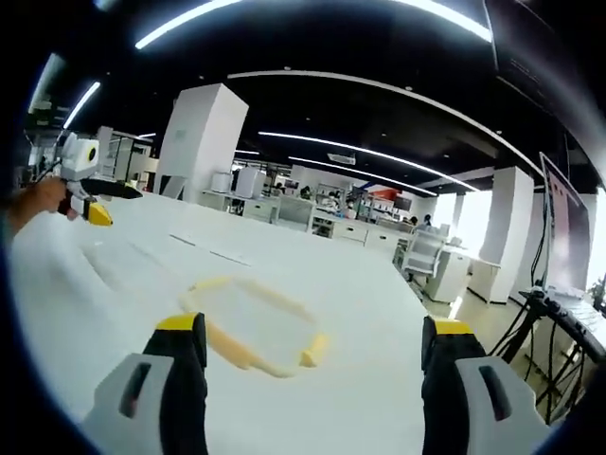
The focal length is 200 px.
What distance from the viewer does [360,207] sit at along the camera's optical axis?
16.025ft

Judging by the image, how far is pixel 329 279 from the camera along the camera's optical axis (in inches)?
19.53

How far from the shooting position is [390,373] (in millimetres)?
196

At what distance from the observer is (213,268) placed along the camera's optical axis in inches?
15.19

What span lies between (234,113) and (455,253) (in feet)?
14.159

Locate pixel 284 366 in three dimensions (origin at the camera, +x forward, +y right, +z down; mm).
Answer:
(190, -35, 155)

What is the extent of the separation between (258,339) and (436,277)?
2875mm

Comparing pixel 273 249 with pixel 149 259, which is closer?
pixel 149 259

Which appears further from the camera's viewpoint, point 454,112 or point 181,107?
point 181,107

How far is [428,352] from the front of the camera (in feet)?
0.243

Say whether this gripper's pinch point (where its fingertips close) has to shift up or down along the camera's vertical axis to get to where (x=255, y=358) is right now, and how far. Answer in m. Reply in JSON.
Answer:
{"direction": "down", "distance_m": 0.090}

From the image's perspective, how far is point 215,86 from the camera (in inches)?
94.20

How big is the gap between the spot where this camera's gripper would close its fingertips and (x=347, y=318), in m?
0.227

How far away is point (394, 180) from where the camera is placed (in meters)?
4.854

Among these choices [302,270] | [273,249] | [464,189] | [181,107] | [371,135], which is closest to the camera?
[302,270]

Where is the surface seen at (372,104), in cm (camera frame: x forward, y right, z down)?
(284.2, 99.1, -217.4)

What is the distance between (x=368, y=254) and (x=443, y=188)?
533.8cm

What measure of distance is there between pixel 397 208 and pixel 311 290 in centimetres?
495.1

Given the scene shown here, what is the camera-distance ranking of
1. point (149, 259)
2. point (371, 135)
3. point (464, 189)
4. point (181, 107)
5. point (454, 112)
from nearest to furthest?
point (149, 259)
point (454, 112)
point (181, 107)
point (371, 135)
point (464, 189)

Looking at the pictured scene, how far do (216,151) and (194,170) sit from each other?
1.991 ft

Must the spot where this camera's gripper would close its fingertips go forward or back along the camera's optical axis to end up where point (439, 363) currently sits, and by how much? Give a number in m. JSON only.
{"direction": "back", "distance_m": 0.069}

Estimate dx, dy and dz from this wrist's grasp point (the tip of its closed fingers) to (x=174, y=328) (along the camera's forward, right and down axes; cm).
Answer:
(-5.4, -8.2, -0.6)

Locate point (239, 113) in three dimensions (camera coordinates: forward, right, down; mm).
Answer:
(3195, -1476, -2290)

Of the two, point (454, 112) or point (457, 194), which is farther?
point (457, 194)

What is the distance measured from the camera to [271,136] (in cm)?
499.5

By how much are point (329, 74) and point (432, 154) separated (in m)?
3.151

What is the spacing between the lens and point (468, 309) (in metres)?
2.218
